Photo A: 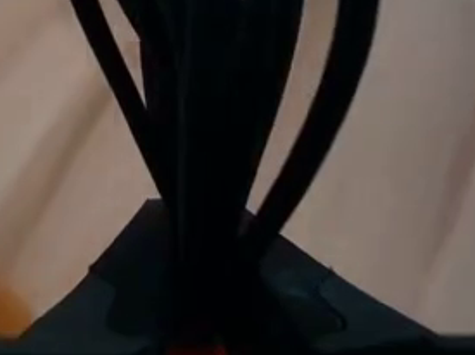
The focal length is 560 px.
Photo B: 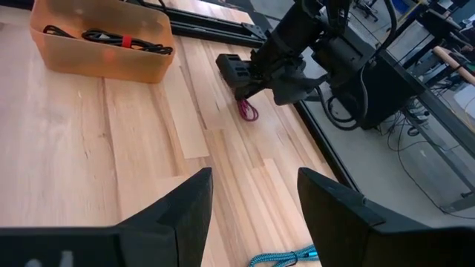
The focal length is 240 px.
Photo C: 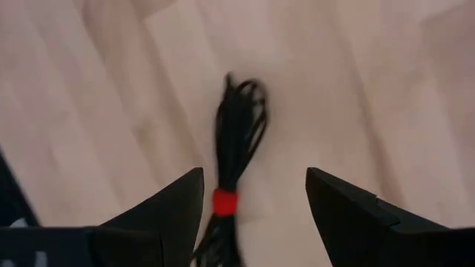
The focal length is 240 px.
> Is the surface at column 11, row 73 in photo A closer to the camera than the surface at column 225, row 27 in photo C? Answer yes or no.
No.
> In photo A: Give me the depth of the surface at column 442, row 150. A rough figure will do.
0.39 metres.
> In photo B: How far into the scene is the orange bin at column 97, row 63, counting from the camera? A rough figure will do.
0.35 metres.
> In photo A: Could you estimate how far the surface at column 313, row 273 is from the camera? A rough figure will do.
0.08 metres.
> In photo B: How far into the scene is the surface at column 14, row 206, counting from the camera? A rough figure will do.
0.24 metres.
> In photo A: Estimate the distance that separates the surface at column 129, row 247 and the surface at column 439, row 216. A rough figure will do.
0.33 metres.
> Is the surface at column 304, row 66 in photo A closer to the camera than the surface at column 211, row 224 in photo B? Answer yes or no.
No.
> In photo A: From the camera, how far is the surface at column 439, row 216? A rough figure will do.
0.38 metres.
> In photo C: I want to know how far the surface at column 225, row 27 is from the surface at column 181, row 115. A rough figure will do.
0.08 metres.
